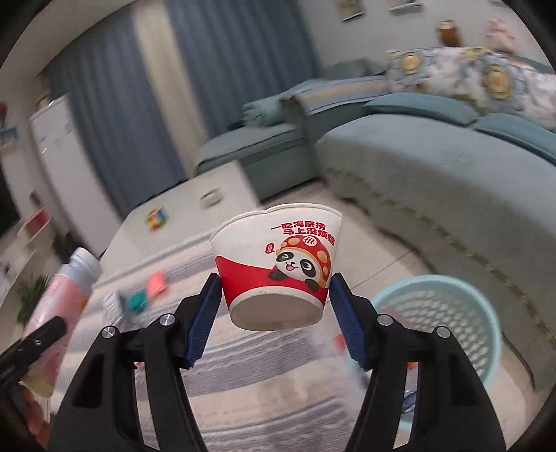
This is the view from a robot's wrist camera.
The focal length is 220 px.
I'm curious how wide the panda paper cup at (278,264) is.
Just about 64 millimeters.
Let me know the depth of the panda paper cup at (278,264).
Approximately 103 millimeters.
